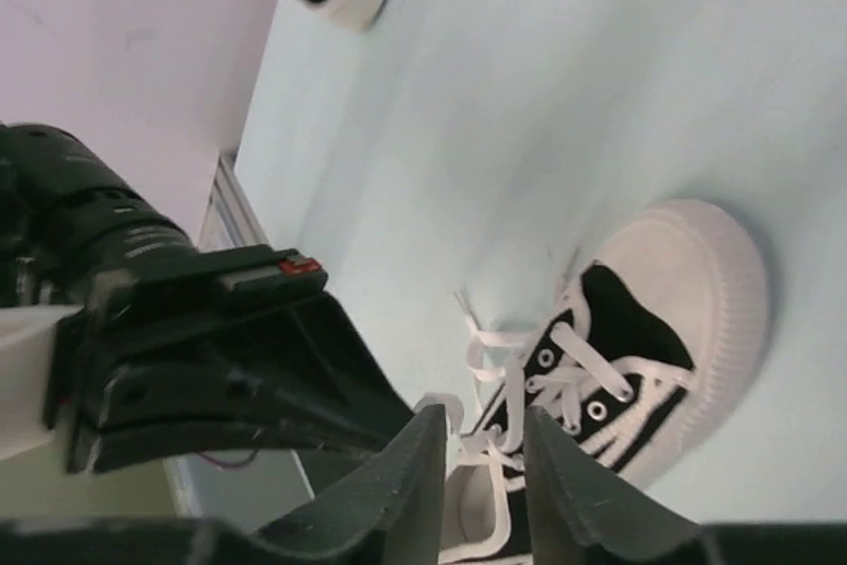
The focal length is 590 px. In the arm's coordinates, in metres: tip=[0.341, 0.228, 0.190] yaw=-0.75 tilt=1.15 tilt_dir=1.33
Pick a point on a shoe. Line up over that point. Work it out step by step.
Shoe: at (644, 357)
Where the gripper would land: (773, 389)
Offset right in the picture ≈ -0.041 m
Offset up in the picture ≈ 0.015 m
Picture right, in the arm's axes = (cos(yaw), sin(yaw)) = (cos(-0.75), sin(-0.75)) = (0.732, -0.682)
Picture up, in the arm's axes = (-sin(yaw), cos(yaw)) = (0.682, 0.732)
Move = offset right × picture right + offset up × picture up = -0.041 × (0.732, -0.682) + 0.015 × (0.682, 0.732) = (-0.020, 0.039) m
New position = tip + move = (0.341, 0.228) + (-0.020, 0.039) = (0.321, 0.267) m
Length of the move = √((-0.020)² + 0.039²) = 0.044 m
Lined up before the move (within 0.02 m)? 0.044 ≥ 0.02, so no
